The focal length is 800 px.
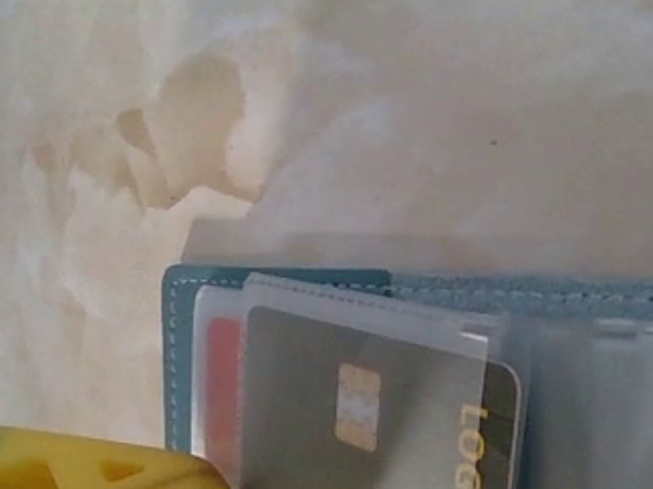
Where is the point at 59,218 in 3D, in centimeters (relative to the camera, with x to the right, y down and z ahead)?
(-6.0, -0.5, 19.1)

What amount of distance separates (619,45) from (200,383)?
0.293ft

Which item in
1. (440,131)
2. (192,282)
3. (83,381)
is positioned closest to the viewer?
(440,131)

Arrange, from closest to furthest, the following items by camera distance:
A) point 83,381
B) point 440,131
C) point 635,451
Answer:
point 635,451
point 440,131
point 83,381

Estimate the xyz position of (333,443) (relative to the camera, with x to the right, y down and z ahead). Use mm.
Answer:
(1, 29, 112)

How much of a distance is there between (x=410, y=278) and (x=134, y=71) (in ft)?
0.27

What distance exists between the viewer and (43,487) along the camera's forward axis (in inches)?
4.94

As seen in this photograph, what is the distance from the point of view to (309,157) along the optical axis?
5.23 inches

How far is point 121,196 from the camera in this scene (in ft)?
0.56

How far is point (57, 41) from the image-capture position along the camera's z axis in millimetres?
188

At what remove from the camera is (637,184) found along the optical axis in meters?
0.09

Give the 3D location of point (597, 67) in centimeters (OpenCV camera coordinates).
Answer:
(3.3, -2.2, 9.7)

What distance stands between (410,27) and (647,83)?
0.125 ft

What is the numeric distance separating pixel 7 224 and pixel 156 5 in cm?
7.9

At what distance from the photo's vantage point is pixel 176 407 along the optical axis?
0.517ft

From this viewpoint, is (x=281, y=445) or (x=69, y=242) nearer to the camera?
(x=281, y=445)

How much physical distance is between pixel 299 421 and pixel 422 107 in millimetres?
50

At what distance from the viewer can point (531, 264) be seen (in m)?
0.10

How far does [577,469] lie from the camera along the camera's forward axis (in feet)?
0.29

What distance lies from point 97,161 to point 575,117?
0.367ft

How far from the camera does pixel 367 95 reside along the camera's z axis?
124mm

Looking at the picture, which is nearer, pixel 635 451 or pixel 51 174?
pixel 635 451

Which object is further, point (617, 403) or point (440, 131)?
point (440, 131)
